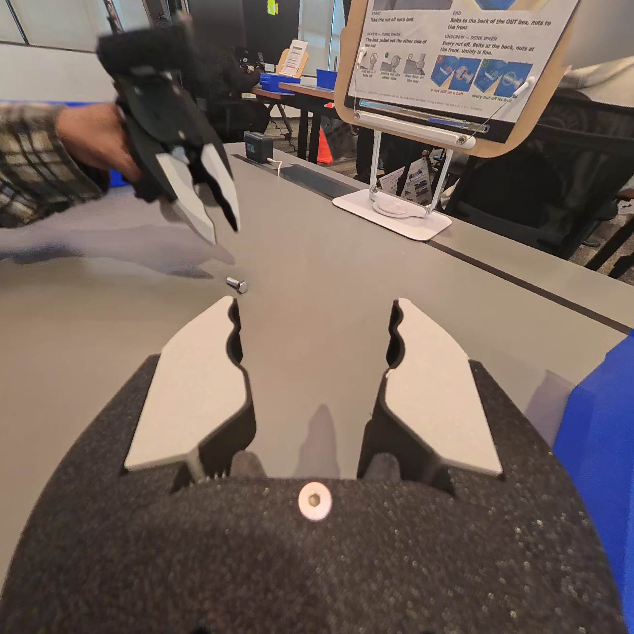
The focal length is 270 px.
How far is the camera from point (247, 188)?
58.6 centimetres

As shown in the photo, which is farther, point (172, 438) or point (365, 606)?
point (172, 438)

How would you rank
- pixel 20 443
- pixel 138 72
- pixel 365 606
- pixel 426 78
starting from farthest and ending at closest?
1. pixel 426 78
2. pixel 138 72
3. pixel 20 443
4. pixel 365 606

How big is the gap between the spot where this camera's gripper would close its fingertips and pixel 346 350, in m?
0.147

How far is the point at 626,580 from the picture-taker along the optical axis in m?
0.091

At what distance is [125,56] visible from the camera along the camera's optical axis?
21.6cm

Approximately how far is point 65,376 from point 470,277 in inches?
19.80

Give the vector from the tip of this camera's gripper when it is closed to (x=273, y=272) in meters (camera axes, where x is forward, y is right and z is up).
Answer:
(0.225, -0.060, 0.052)

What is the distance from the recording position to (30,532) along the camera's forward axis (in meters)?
0.048

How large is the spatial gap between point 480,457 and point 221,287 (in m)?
0.322

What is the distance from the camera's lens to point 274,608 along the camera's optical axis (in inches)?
1.48

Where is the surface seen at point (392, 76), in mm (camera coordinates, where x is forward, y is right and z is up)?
(432, 123, 390)

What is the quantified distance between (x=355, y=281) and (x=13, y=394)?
1.164ft

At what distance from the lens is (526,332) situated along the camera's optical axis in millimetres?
334

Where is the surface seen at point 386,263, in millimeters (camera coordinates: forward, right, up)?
(420, 109, 85)

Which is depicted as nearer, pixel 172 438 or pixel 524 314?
pixel 172 438

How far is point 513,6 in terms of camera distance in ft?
1.093

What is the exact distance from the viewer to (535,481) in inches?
2.22

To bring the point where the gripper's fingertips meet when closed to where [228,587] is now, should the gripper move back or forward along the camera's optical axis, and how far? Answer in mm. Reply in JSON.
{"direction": "back", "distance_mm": 104}

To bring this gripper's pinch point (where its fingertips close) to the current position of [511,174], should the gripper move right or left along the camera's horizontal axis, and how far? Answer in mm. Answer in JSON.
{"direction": "right", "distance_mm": 699}

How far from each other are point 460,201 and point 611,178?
0.431 meters

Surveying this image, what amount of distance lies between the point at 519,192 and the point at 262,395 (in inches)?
47.56

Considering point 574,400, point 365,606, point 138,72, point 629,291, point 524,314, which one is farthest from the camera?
point 629,291

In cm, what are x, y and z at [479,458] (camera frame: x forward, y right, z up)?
(6.0, 3.7, -3.2)

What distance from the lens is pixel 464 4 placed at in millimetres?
357

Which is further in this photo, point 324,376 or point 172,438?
point 324,376

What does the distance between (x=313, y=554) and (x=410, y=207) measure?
65.4cm
